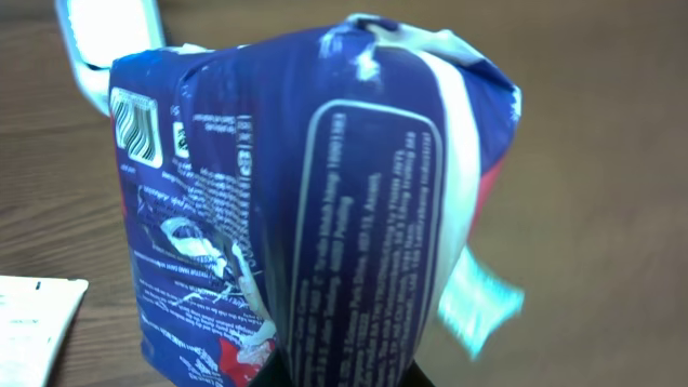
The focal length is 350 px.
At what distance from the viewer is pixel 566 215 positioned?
40.4 cm

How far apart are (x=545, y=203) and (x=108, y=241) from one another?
493 mm

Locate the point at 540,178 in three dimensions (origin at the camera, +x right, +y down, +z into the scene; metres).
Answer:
(0.233, -0.017, 0.417)

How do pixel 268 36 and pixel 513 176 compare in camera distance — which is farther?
pixel 268 36

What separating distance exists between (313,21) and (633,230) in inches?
18.46

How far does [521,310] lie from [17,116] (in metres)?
0.621

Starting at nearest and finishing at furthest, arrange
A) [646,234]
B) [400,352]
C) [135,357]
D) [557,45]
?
[400,352] < [135,357] < [646,234] < [557,45]

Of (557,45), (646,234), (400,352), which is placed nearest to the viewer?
(400,352)

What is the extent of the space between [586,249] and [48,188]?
611mm

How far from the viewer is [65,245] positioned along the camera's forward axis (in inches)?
14.68

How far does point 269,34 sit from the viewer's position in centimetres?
46.4

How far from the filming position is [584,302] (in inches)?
14.78

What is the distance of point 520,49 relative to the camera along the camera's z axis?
0.472 m

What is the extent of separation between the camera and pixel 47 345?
0.314 metres

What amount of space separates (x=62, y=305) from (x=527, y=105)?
0.563 meters

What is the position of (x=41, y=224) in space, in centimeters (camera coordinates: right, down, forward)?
(-33.2, 3.4, 37.8)

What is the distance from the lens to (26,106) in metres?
0.419

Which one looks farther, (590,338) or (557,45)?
(557,45)

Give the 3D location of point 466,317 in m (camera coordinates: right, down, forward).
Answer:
(0.128, 0.129, 0.366)

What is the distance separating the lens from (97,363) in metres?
0.341

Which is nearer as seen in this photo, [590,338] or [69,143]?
[590,338]

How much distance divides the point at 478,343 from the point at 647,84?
409 millimetres

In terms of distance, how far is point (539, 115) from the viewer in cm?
44.3
